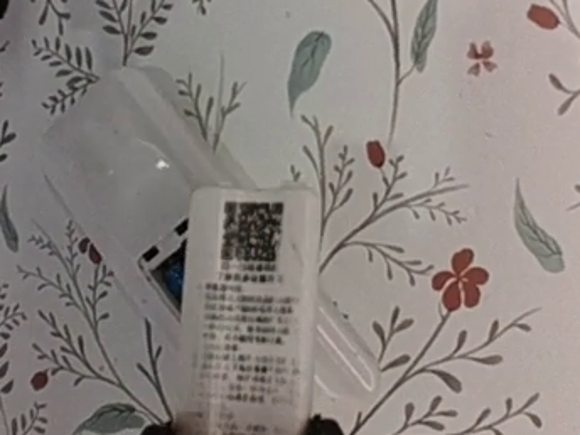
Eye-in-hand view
Q: If I'm looking through this camera, how far away is the spot at <289, 398>?
A: ~9.4 cm
Q: Along the viewing direction, how far away is the spot at <157, 373>?
A: ~19.4 cm
Q: Which one is more distant from the lens: the spot at <228, 255> or the spot at <452, 314>?
A: The spot at <452, 314>
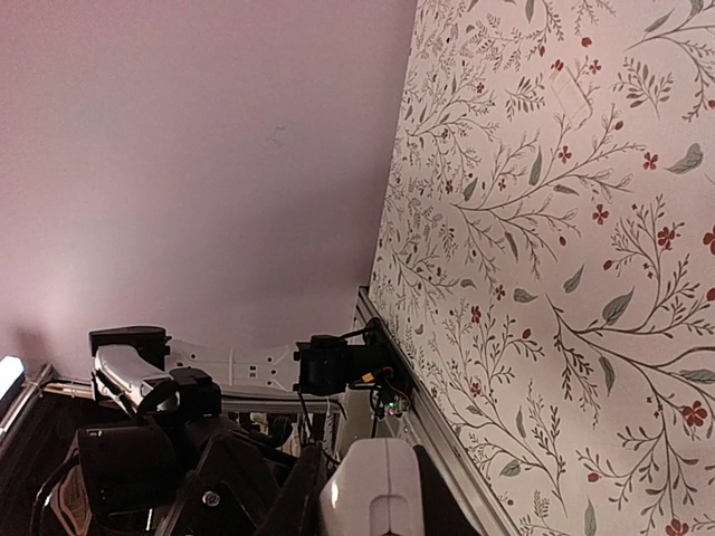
Q: If I'm looking through this camera, how far away is the spot at <625, 195>?
A: ~20.7 cm
Q: Along the viewing direction, how far away is the spot at <206, 362>?
A: ~48.4 cm
Q: Which one is more distant from the lens: the spot at <589, 345> or the spot at <213, 32>?
A: The spot at <213, 32>
